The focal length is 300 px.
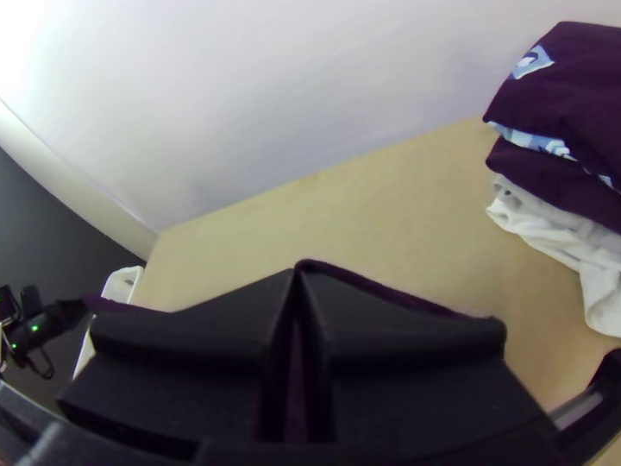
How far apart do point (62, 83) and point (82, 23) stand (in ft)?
0.81

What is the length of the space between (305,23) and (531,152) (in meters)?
0.39

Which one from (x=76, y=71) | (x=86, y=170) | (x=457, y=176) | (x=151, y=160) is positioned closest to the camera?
(x=457, y=176)

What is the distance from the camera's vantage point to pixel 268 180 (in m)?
0.74

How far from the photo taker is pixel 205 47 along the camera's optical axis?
44.5cm

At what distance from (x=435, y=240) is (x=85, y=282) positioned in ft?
5.73

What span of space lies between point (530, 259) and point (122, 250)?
6.183ft

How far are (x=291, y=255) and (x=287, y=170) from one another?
31.8cm

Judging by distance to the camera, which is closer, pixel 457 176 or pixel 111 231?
pixel 457 176

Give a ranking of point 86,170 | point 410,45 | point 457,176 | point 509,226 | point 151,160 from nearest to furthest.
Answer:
point 509,226, point 457,176, point 410,45, point 151,160, point 86,170

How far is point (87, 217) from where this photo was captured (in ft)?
4.24

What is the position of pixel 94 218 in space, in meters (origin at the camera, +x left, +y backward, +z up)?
(1.159, -1.288, 0.041)

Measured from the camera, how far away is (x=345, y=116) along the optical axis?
21.07 inches

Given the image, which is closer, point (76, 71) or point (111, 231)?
point (76, 71)

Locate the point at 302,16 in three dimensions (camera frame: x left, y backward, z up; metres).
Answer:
(0.010, -0.379, 0.340)

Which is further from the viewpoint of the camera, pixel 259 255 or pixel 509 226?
pixel 259 255

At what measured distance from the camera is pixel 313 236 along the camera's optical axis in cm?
43.3

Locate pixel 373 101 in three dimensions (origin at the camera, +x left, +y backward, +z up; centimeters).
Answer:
(-11.6, -49.5, 23.7)

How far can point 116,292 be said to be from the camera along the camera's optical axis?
3.258 ft

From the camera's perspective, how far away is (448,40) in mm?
362

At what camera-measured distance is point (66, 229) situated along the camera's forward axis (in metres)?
1.25

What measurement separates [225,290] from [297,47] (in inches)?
17.13

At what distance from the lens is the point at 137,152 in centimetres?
74.4
